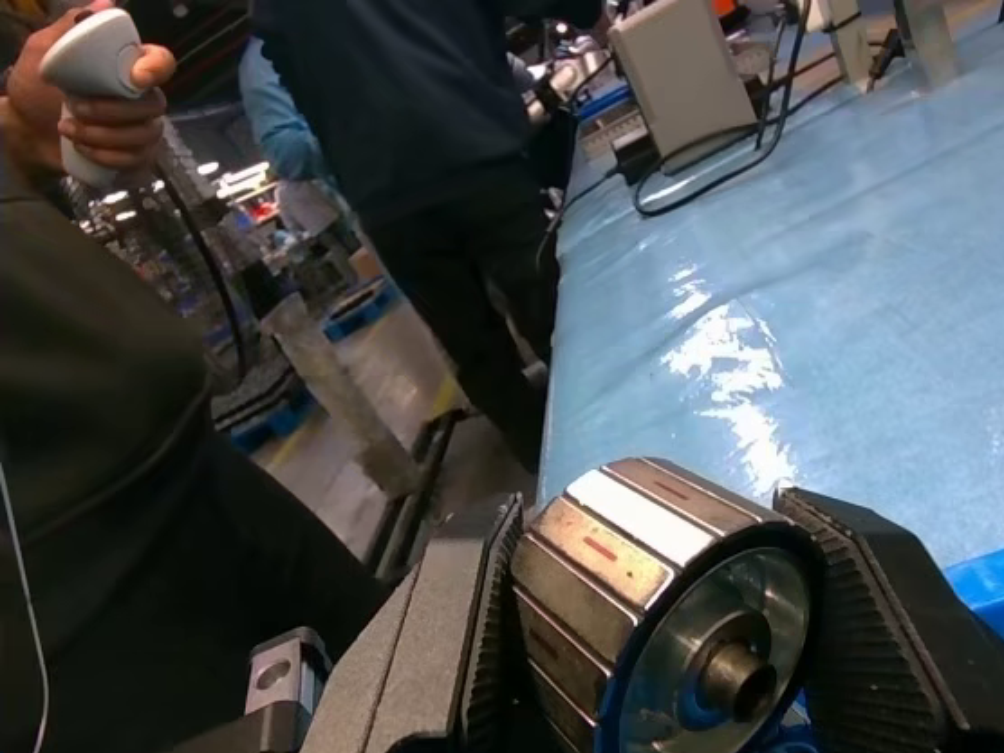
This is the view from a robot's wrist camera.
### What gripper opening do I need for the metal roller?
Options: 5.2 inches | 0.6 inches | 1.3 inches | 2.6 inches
1.3 inches

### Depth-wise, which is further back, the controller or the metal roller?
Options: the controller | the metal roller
the controller

